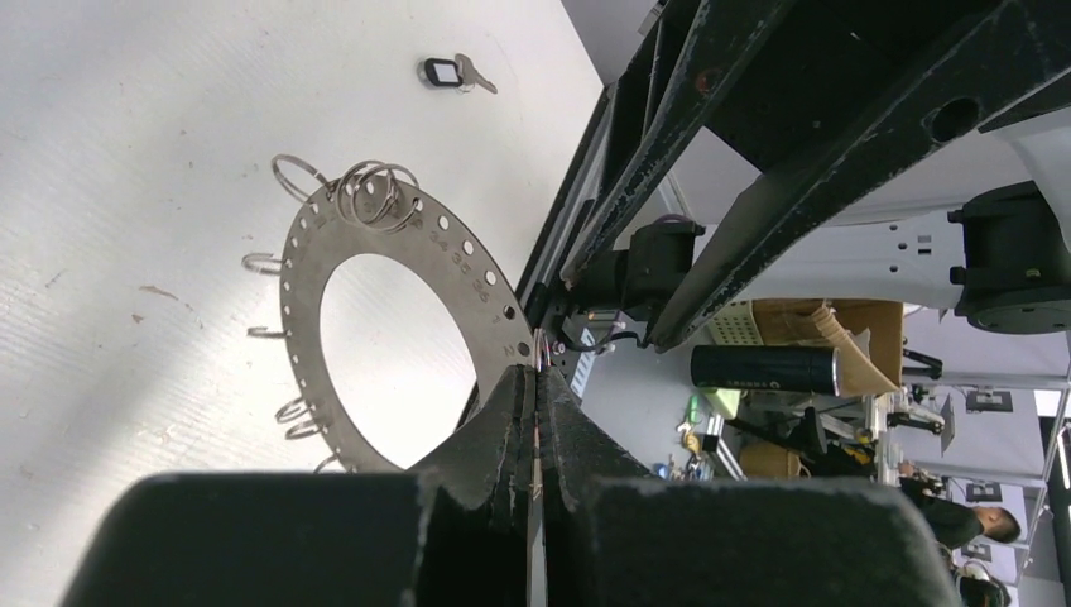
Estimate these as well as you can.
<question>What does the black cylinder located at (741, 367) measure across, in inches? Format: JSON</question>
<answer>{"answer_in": 2.5}</answer>
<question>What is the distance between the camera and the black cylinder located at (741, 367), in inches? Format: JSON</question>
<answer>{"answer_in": 32.8}</answer>
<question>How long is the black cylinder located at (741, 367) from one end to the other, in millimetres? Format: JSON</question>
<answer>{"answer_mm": 207}</answer>
